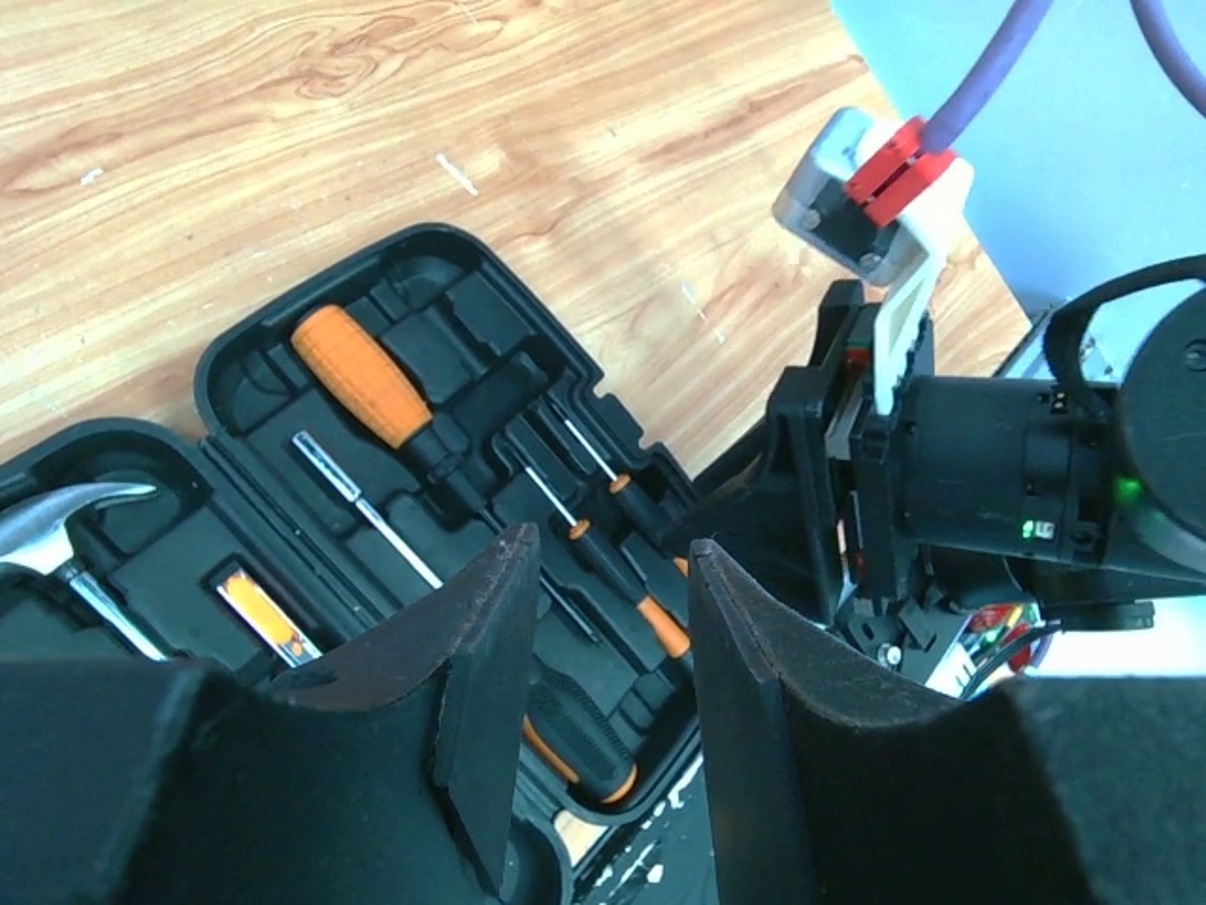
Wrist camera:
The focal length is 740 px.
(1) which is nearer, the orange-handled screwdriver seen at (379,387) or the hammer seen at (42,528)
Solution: hammer
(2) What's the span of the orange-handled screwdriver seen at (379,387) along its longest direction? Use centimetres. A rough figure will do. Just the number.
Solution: 10
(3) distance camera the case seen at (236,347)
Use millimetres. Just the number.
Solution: 279
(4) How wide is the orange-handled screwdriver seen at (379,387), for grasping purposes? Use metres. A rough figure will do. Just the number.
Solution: 0.02
